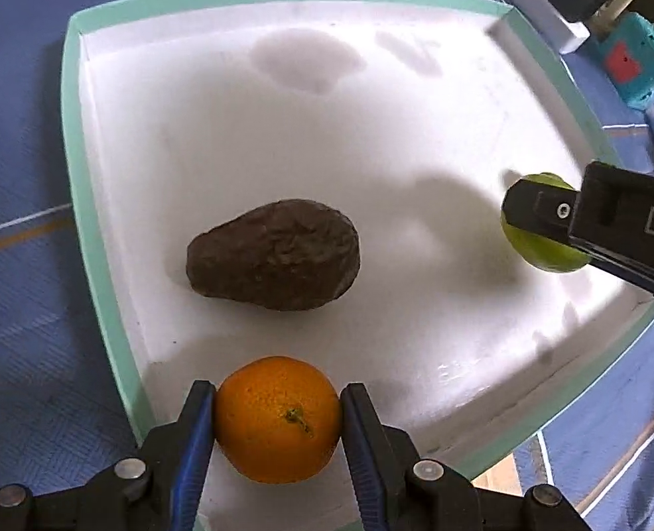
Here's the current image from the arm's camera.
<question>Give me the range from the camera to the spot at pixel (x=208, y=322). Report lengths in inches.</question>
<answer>5.3</answer>
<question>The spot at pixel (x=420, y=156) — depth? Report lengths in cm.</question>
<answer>18.7</answer>
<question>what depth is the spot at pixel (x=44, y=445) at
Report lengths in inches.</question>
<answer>4.1</answer>
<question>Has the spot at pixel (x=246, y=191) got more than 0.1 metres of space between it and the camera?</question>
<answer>yes</answer>
